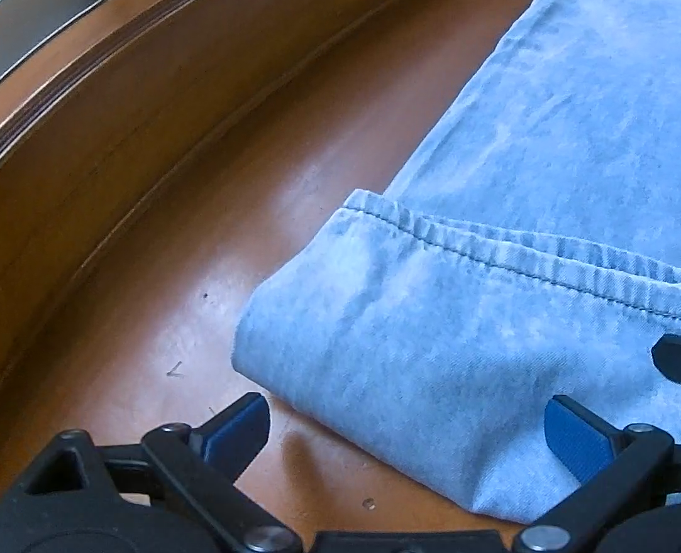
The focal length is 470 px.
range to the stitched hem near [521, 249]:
6 inches.
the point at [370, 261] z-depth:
7 inches.
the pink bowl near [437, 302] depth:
Not in view.
